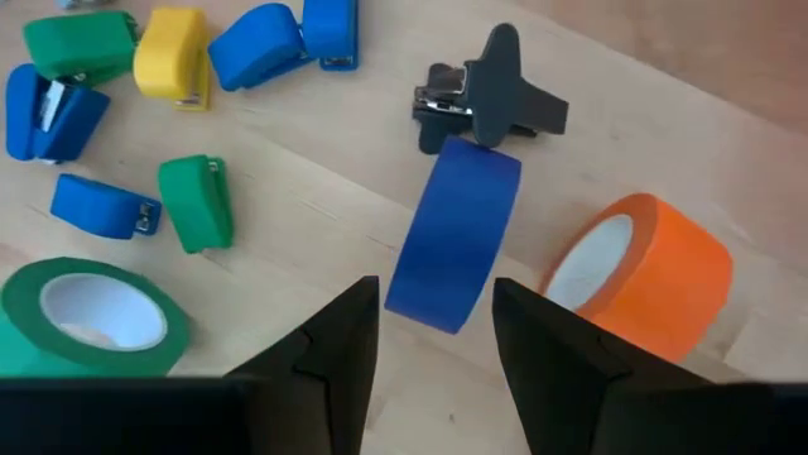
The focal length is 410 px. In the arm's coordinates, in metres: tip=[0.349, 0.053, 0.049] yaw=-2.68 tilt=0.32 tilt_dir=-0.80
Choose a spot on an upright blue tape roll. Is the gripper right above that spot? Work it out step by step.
Upright blue tape roll: pixel (452, 236)
Where the gripper would land: (442, 291)
Gap right in the picture ≈ 0.003 m
Gap up in the picture ≈ 0.015 m
Picture right, in the arm's axes = (cos(yaw), sin(yaw)) = (cos(-2.68), sin(-2.68)) = (-0.895, -0.445)
Picture up, in the arm's axes = (-sin(yaw), cos(yaw)) = (0.445, -0.895)
Move = gap right × picture right + gap up × picture up = 0.003 × (-0.895, -0.445) + 0.015 × (0.445, -0.895) = (0.004, -0.015) m
New position = tip + move = (0.349, 0.053) + (0.004, -0.015) = (0.353, 0.038) m
Length of the move = √(0.004² + (-0.015)²) = 0.016 m
Lined up (within 0.02 m)? 0.016 < 0.02, so yes
